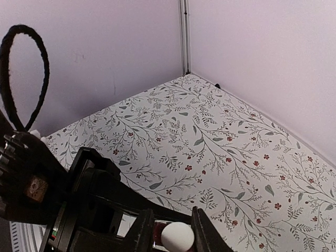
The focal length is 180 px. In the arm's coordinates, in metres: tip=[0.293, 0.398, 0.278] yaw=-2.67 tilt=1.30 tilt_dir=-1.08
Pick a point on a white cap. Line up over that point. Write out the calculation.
White cap: pixel (178, 238)
Where the gripper would land: (173, 224)
Offset right in the image ≈ 0.004 m
Offset up in the image ≈ -0.017 m
Image right, in the arm's axes = (cos(yaw), sin(yaw)) = (cos(-2.67), sin(-2.67)) = (-0.891, -0.454)
Image up, in the arm's axes = (-sin(yaw), cos(yaw)) = (0.454, -0.891)
Move = offset right * image right + offset up * image up = 0.004 * (-0.891, -0.454) + (-0.017) * (0.454, -0.891) = (-0.011, 0.013) m
Target = tip + move = (0.293, 0.398) + (-0.011, 0.013) = (0.282, 0.411) m
Distance to move = sqrt((-0.011)^2 + 0.013^2) = 0.017 m
Lined up before the move (within 0.02 m)? 0.017 < 0.02, so yes
